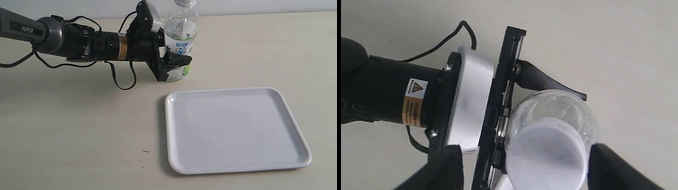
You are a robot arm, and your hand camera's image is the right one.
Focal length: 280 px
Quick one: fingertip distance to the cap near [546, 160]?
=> It measures 0.4 in.
